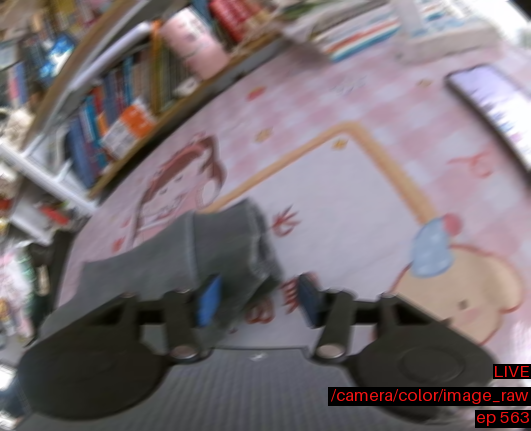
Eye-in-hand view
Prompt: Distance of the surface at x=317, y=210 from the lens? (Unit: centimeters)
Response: That's 19.4 cm.

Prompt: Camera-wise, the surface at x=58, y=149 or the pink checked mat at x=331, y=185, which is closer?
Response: The pink checked mat at x=331, y=185 is the nearer one.

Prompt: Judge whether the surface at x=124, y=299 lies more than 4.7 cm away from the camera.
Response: Yes

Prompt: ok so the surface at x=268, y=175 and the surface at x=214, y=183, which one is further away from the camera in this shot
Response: That's the surface at x=214, y=183.

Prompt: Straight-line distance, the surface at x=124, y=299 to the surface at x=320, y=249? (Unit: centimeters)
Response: That's roughly 13.5 cm.

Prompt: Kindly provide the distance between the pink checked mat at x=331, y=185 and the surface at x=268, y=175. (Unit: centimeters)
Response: That's roughly 7.6 cm.

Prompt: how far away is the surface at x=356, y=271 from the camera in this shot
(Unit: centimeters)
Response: 15.1 cm, roughly.

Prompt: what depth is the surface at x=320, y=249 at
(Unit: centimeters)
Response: Somewhere near 17.5 cm.

